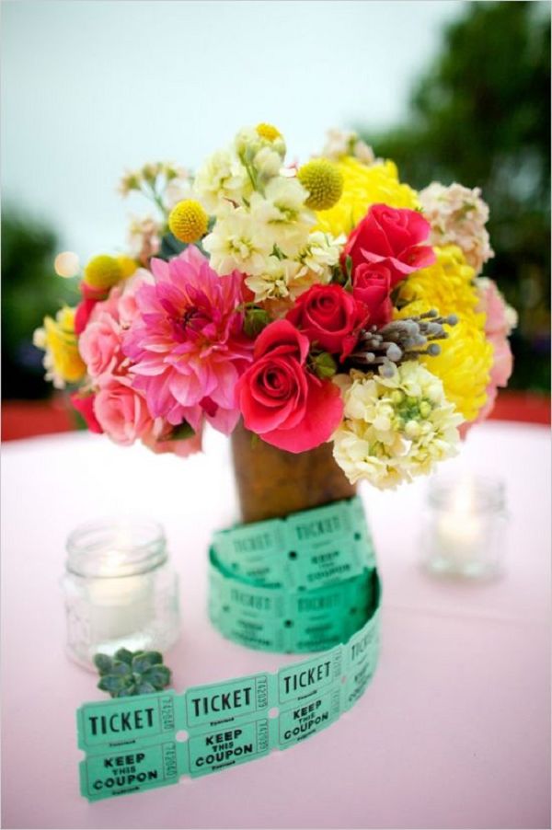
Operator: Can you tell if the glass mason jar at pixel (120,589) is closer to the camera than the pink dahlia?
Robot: no
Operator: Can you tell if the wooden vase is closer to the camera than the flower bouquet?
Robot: no
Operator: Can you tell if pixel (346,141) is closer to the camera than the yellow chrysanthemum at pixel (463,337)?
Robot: no
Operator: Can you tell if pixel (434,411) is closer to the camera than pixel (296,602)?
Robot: yes
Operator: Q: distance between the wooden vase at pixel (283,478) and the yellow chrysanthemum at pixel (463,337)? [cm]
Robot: about 14.2 centimetres
